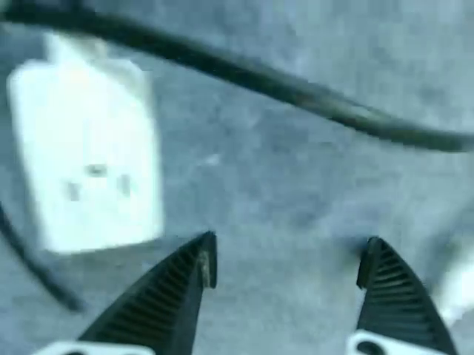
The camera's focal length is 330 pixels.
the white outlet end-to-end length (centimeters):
6.8
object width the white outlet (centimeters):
4.4
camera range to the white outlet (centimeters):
10.7
